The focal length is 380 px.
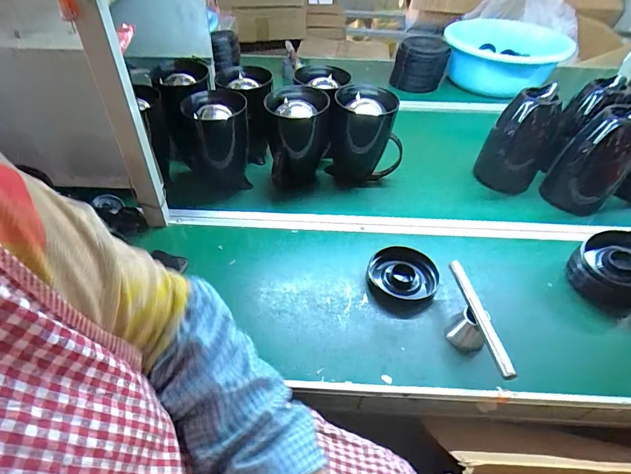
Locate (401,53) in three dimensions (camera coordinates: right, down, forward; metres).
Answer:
(0.261, -0.563, 1.222)

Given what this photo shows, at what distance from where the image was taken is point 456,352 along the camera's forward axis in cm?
61.0

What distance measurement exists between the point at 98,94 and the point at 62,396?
50.7cm

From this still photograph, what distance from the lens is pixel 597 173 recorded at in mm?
841

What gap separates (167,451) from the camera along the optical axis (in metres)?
0.254

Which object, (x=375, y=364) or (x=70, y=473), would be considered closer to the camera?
(x=70, y=473)

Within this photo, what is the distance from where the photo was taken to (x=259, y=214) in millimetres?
781

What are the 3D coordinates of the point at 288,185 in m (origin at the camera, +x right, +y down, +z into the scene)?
(-0.063, -0.112, 0.843)

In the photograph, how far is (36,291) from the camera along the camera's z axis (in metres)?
0.187

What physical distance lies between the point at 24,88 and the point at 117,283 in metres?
0.550

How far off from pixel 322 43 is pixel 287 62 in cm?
74.7

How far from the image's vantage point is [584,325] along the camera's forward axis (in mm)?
679

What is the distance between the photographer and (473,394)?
0.552m

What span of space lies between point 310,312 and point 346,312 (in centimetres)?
6.0

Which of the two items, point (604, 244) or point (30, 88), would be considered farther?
point (604, 244)

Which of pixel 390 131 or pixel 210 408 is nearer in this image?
pixel 210 408

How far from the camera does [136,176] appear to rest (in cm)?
67.6

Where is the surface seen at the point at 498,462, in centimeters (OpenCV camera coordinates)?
(25.1, 31.3, 52.3)

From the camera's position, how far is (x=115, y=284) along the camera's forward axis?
0.263m

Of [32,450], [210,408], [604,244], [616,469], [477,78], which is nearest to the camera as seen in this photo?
[32,450]

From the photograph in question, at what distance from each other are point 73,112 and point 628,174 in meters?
1.087

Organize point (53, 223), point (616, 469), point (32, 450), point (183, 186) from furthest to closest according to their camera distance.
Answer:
point (183, 186) > point (616, 469) > point (53, 223) > point (32, 450)

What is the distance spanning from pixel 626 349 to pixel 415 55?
933 millimetres
